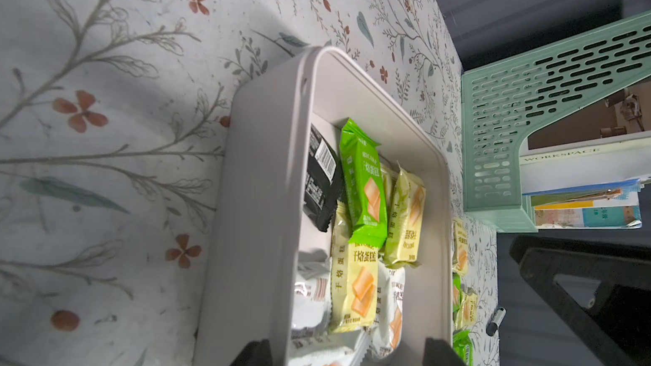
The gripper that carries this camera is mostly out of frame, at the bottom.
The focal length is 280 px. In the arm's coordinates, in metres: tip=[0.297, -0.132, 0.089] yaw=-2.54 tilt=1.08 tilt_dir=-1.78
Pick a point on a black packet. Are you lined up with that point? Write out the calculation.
Black packet: at (325, 171)
Spot straight below the gripper: (223, 323)
Error right in the picture ≈ 0.059 m
Error up in the picture ≈ 0.082 m
Picture right, in the arm's axes = (cos(yaw), sin(yaw)) = (cos(-2.54), sin(-2.54)) = (-0.824, -0.566)
Picture up, in the arm's axes = (-sin(yaw), cos(yaw)) = (0.566, -0.824)
Move = error right × picture right + error up × picture up = 0.059 × (-0.824, -0.566) + 0.082 × (0.566, -0.824) = (-0.002, -0.101) m
New position = tip + move = (0.297, -0.132) + (-0.002, -0.101) = (0.295, -0.233) m
Distance to move = √((-0.002)² + (-0.101)²) = 0.101 m
Lined up (within 0.02 m)? 0.101 ≥ 0.02, so no
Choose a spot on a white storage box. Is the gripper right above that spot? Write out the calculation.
White storage box: at (250, 320)
Spot straight below the gripper: (223, 323)
Error right in the picture ≈ -0.012 m (as if seen from straight overhead; perspective puts the point's pixel right of the landing spot)
Error up in the picture ≈ 0.008 m
Picture right, in the arm's axes = (cos(yaw), sin(yaw)) = (cos(-2.54), sin(-2.54)) = (-0.824, -0.566)
Picture up, in the arm's axes = (-sin(yaw), cos(yaw)) = (0.566, -0.824)
Move = error right × picture right + error up × picture up = -0.012 × (-0.824, -0.566) + 0.008 × (0.566, -0.824) = (0.014, 0.000) m
New position = tip + move = (0.297, -0.132) + (0.014, 0.000) = (0.311, -0.132) m
Distance to move = √(0.014² + 0.000²) = 0.014 m
Lined up (within 0.02 m)? 0.014 < 0.02, so yes
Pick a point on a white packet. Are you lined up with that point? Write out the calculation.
White packet: at (387, 328)
Spot straight below the gripper: (223, 323)
Error right in the picture ≈ 0.127 m
Error up in the picture ≈ -0.024 m
Picture right, in the arm's axes = (cos(yaw), sin(yaw)) = (cos(-2.54), sin(-2.54)) = (-0.824, -0.566)
Picture up, in the arm's axes = (-sin(yaw), cos(yaw)) = (0.566, -0.824)
Move = error right × picture right + error up × picture up = 0.127 × (-0.824, -0.566) + (-0.024) × (0.566, -0.824) = (-0.118, -0.052) m
New position = tip + move = (0.297, -0.132) + (-0.118, -0.052) = (0.179, -0.184) m
Distance to move = √((-0.118)² + (-0.052)²) = 0.129 m
Lined up (within 0.02 m)? 0.129 ≥ 0.02, so no
